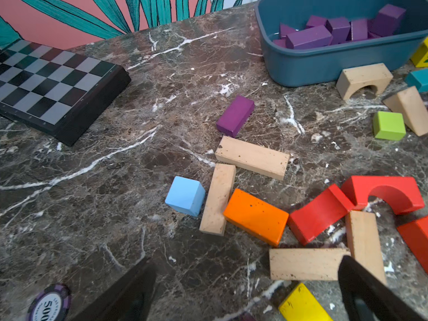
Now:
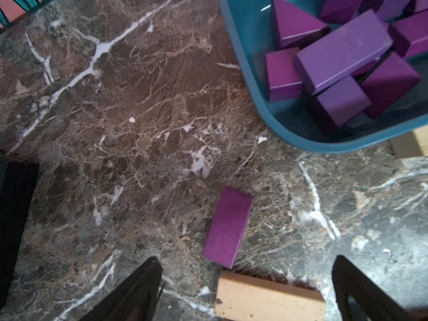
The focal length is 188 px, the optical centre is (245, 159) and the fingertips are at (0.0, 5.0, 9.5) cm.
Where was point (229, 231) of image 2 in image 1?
[236, 114]
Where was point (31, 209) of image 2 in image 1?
[115, 100]
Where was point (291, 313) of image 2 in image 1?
[266, 157]
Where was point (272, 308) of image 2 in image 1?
[253, 153]
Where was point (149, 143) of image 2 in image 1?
[199, 79]
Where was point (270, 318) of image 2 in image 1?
[251, 158]
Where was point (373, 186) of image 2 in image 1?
[327, 110]
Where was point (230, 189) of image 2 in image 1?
[241, 97]
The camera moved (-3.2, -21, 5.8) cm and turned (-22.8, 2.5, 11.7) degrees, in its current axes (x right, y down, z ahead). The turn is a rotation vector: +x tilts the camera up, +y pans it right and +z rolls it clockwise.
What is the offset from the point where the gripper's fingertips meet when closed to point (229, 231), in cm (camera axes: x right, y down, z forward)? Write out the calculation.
Same point in image 1: (236, 114)
Lens distortion: small
Corrected for the turn = (236, 114) rotated by (22.8, -2.5, -11.7) degrees = (205, 26)
Shift in y = 26 - 231 = -205 px
Pixels from centre = 26 - 159 = -133 px
Depth = (focal length × move down - pixels from centre × move ahead) / shift = (188 × (-21) - (-133) × 5.8) / (-205) = (-3948 - (-771.4)) / (-205) = -3176.6 / (-205) = 15.5 cm
Right of the camera ≈ -1.3 cm
Down from the camera ≈ 5.6 cm
Offset = (right, down, depth) - fingertips = (-1.3, 5.6, 15.5) - (0.0, 5.0, 9.5) = (-1.3, 0.6, 6.0) cm
Is that point where the fingertips would close? no
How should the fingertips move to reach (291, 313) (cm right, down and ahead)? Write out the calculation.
Same point in image 1: (266, 157)
Lens distortion: small
Corrected for the turn = (266, 157) rotated by (22.8, -2.5, -11.7) degrees = (250, 74)
Shift in y = 74 - 313 = -239 px
Pixels from centre = 74 - 159 = -85 px
Depth = (focal length × move down - pixels from centre × move ahead) / shift = (188 × (-21) - (-85) × 5.8) / (-239) = (-3948 - (-493)) / (-239) = -3455 / (-239) = 14.5 cm
Right of the camera ≈ 3.6 cm
Down from the camera ≈ 11.2 cm
Offset = (right, down, depth) - fingertips = (3.6, 11.2, 14.5) - (0.0, 5.0, 9.5) = (3.6, 6.2, 5.0) cm
Is that point where the fingertips would close? no
